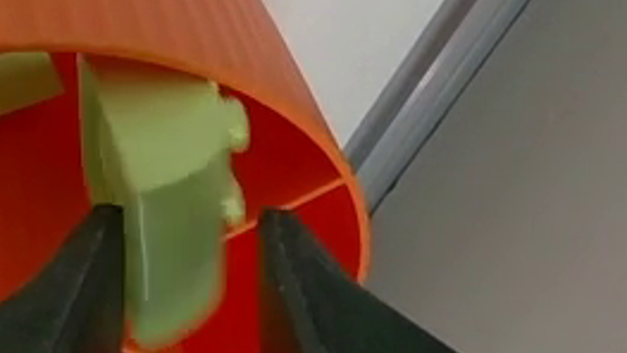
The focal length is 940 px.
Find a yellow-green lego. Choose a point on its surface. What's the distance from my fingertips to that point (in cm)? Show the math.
Where the fingertips would meet: pixel (188, 219), depth ≈ 14.9 cm
Yellow-green lego: pixel (165, 132), depth ≈ 14.3 cm
Forward = object depth − fingertip depth = 14.3 − 14.9 = -0.6 cm
Right of the fingertips ≈ -0.3 cm
Down from the fingertips ≈ -1.4 cm
Distance = √(forward² + right² + down²) = √((-0.6)² + (-0.3)² + (-1.4)²) = 1.6 cm
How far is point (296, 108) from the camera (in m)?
0.167
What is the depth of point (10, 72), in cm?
17.2
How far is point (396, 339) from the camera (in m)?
0.088
